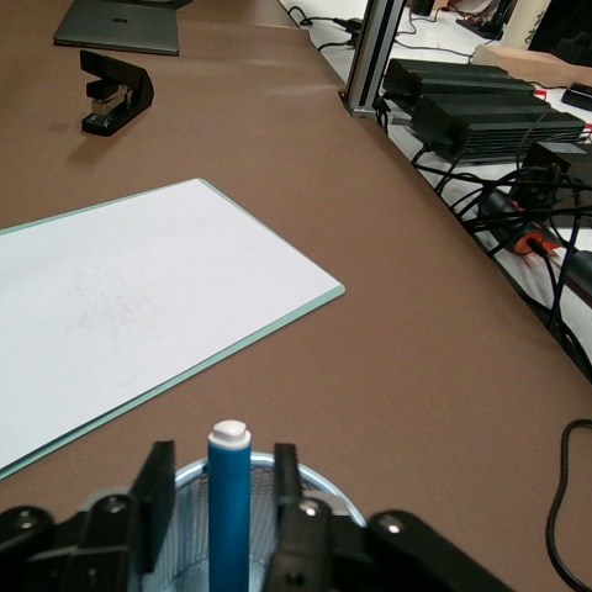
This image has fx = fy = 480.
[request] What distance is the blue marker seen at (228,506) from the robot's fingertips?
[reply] 11 millimetres
